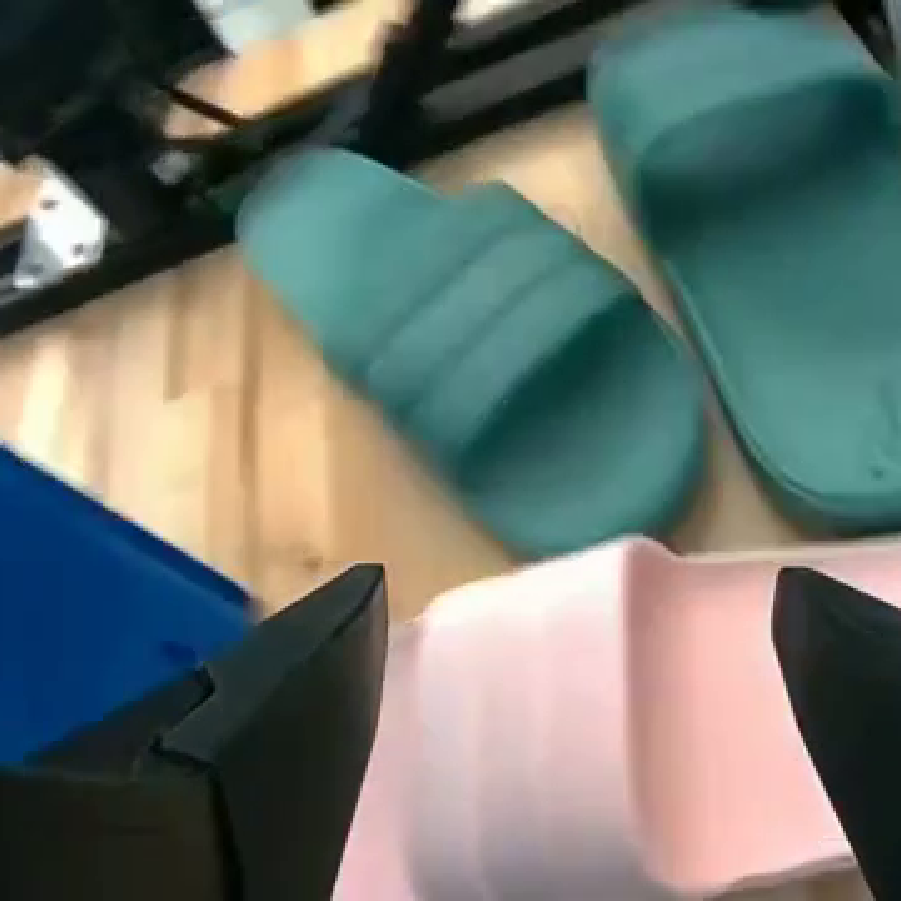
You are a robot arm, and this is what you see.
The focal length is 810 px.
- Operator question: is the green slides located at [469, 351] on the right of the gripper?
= nope
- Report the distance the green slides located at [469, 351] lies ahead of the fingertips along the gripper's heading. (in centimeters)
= 19.1
